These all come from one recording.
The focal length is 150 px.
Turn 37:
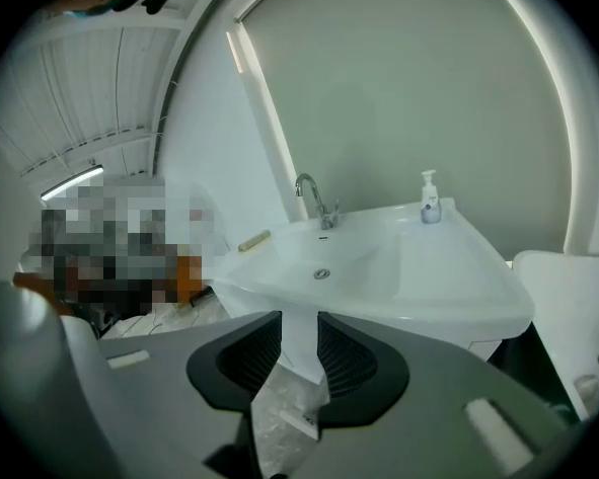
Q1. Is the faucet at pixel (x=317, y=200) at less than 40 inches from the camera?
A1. yes

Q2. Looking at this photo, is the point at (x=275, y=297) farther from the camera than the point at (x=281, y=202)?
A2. no

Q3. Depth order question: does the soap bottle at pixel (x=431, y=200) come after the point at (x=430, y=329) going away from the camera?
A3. yes

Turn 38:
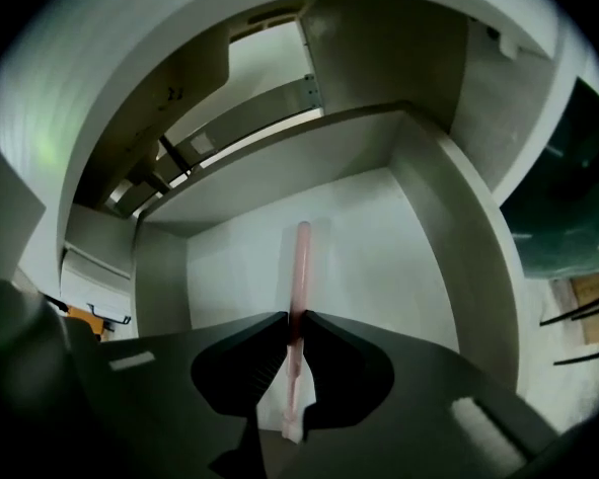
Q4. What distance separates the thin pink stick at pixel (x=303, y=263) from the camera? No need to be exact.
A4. 4 inches

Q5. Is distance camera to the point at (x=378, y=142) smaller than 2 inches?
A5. no

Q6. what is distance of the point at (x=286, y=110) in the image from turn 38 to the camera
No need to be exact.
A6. 11 inches

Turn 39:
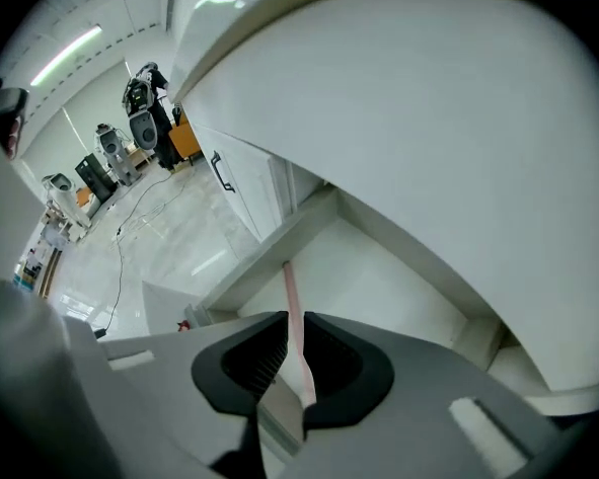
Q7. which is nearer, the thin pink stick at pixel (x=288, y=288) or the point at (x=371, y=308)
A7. the point at (x=371, y=308)

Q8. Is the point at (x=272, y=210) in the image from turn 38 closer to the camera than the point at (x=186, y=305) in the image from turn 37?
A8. yes

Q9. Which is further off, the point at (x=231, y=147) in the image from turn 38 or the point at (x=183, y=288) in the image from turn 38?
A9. the point at (x=231, y=147) in the image from turn 38

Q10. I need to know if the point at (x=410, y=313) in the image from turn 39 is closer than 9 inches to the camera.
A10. yes

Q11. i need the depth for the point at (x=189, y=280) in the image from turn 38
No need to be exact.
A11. 5 inches

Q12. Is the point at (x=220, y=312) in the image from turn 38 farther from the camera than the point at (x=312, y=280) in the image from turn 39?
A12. no

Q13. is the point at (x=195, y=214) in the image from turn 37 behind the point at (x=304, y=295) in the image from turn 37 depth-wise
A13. yes

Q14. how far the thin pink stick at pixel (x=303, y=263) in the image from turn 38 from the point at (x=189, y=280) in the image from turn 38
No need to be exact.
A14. 5 inches

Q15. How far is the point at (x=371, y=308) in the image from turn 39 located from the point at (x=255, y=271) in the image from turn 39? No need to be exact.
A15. 5 inches

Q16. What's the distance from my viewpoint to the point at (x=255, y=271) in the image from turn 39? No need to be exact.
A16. 7 inches

